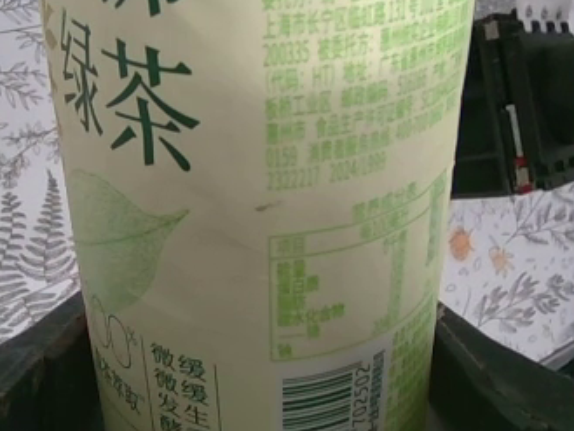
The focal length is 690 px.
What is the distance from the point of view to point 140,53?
0.218 ft

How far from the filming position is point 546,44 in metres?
0.370

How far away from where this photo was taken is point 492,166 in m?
0.384

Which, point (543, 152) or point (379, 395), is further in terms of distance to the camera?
point (543, 152)

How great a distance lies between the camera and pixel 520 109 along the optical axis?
1.196 feet

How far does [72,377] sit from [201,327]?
38mm

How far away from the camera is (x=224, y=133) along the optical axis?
0.068 m

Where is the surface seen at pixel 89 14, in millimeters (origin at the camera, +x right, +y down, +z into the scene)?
(-20, -20, 68)

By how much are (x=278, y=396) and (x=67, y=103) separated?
0.144 feet

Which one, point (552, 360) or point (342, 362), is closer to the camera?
point (342, 362)

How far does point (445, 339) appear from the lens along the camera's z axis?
10.9 cm

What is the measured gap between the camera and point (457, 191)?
1.324ft

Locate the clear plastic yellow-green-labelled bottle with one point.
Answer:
[262,138]

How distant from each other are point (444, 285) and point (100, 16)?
16.46 inches

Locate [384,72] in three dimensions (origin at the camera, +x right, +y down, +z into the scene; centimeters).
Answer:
(1.0, -1.5, 7.1)

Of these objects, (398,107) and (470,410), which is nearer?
(398,107)

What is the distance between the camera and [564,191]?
541mm
